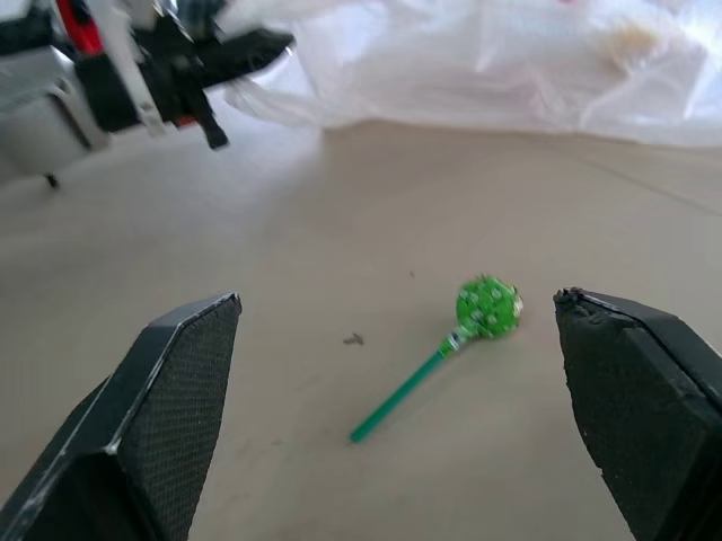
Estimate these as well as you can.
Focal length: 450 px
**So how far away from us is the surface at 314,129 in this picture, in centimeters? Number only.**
36.9

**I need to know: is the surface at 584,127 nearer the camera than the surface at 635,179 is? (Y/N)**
N

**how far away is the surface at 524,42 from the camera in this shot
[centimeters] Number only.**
28.6

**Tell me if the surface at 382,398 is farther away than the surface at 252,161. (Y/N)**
N

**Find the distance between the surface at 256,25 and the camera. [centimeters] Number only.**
27.4

